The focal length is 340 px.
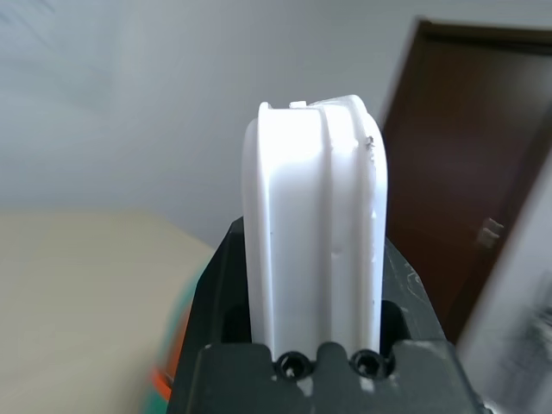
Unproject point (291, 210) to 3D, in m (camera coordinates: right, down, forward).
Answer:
(0.003, 0.000, 0.073)

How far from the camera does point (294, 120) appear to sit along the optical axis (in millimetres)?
76

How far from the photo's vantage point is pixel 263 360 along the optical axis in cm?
6.5

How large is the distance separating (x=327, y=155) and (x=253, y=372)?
4.4 centimetres

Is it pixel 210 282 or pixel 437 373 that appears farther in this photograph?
pixel 210 282

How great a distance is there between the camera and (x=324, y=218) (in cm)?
7.2

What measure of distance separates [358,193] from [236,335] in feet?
0.142

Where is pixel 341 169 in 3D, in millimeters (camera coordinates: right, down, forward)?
(13, -8, 70)

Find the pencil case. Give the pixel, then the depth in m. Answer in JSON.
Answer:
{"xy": [314, 224], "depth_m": 0.073}

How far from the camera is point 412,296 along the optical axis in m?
0.079

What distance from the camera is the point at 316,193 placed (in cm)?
7.1

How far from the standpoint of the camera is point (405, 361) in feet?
0.208

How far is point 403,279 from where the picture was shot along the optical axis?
0.271 ft

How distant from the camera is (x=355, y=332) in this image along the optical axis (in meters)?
0.076

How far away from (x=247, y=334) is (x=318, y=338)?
1.7cm

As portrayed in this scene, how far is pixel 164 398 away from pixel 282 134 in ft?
1.193
